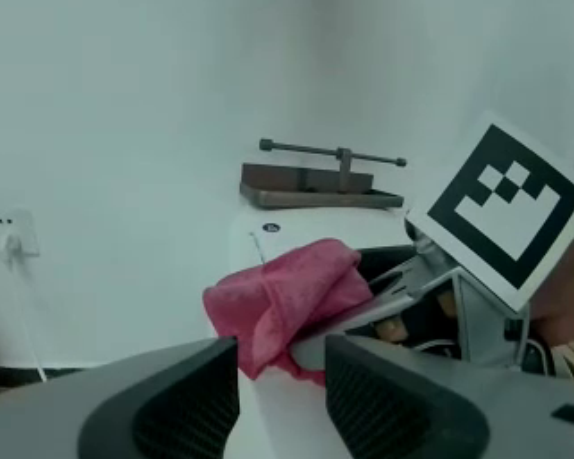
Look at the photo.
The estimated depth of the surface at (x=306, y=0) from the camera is 33.5 centimeters.
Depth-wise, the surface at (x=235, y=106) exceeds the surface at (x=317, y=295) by 20.9 centimeters.
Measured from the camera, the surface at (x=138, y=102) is 32.6 centimeters away.
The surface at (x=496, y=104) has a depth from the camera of 61.9 centimeters.
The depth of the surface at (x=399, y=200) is 48.1 centimeters.
